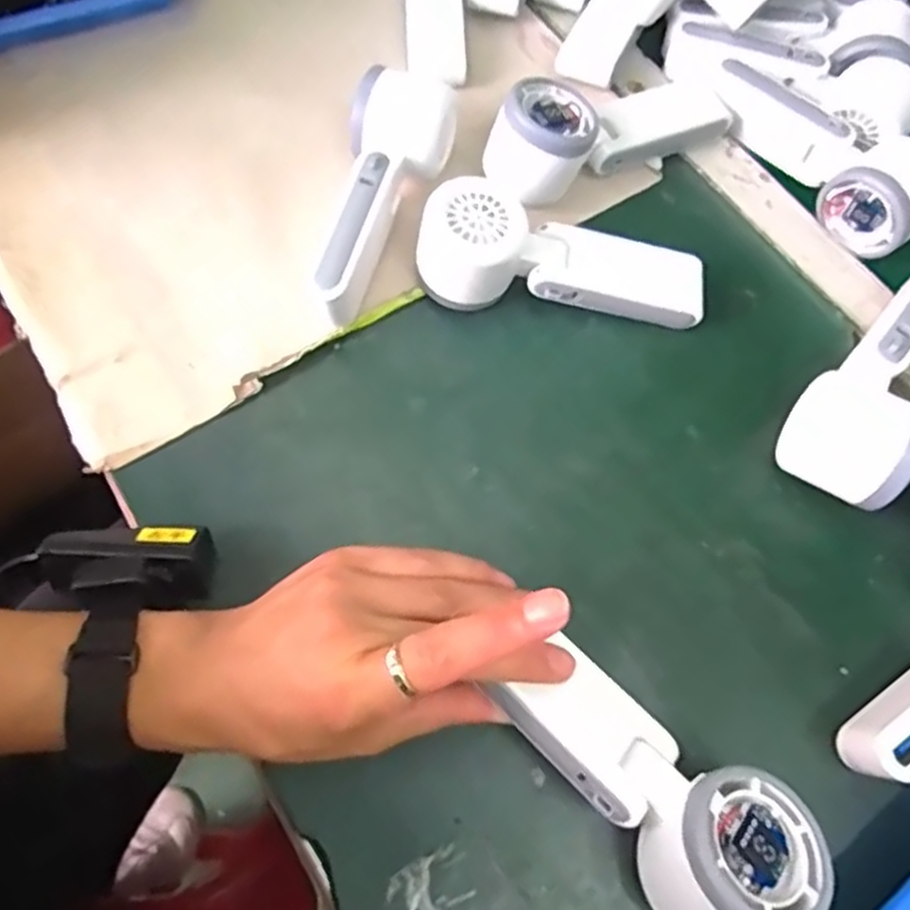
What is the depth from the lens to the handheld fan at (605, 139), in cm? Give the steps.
Opposite edges: (493, 125), (728, 134)
Physical size parallel to the image plane ≈ 14.7 cm
Size in pixels = √((728 − 493)² + (134 − 125)²) = 235 px
Focal length ≈ 740 px
Distance = focal length × physical size ÷ size in pixels = 740 × 14.7 ÷ 235 = 46.3 cm
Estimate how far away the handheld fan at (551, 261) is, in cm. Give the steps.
Opposite edges: (417, 242), (703, 267)
Physical size parallel to the image plane ≈ 16.8 cm
Size in pixels = √((703 − 417)² + (267 − 242)²) = 287 px
Distance = focal length × physical size ÷ size in pixels = 740 × 16.8 ÷ 287 = 43.3 cm
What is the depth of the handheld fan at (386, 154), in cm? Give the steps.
Opposite edges: (402, 71), (345, 326)
Physical size parallel to the image plane ≈ 15.2 cm
Size in pixels = √((402 − 345)² + (326 − 71)²) = 261 px
Distance = focal length × physical size ÷ size in pixels = 740 × 15.2 ÷ 261 = 43.1 cm
